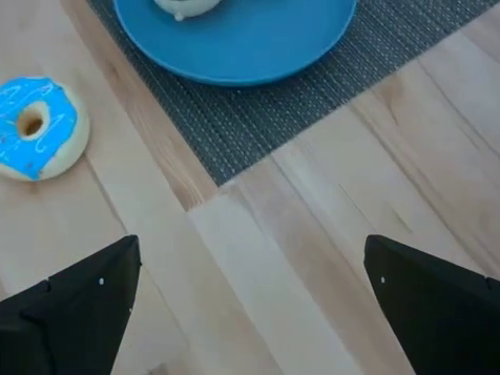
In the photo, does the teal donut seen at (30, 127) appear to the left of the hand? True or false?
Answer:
true
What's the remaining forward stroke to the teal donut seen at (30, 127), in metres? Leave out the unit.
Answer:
0.163
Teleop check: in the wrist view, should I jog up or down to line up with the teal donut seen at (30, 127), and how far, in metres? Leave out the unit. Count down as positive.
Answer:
-0.009
